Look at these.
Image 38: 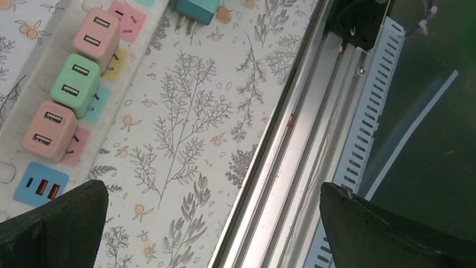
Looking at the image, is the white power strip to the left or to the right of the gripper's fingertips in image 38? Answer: left
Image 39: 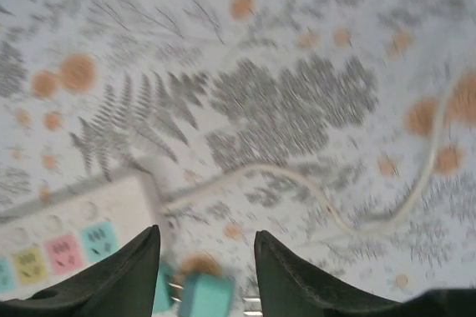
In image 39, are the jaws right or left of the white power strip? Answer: right
